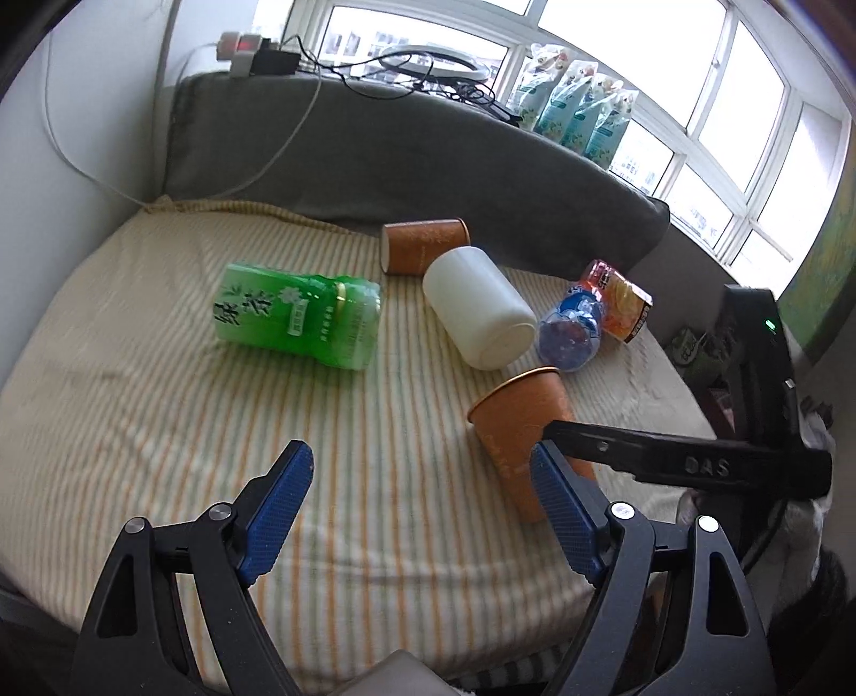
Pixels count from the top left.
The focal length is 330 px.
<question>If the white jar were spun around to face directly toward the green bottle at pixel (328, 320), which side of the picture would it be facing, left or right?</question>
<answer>Left.</answer>
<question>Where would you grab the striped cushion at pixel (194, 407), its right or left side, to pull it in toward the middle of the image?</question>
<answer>Right.</answer>
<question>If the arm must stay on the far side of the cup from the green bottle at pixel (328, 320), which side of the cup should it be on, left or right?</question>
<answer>Right.</answer>
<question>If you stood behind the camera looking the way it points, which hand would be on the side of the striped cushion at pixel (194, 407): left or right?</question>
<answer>Left.</answer>
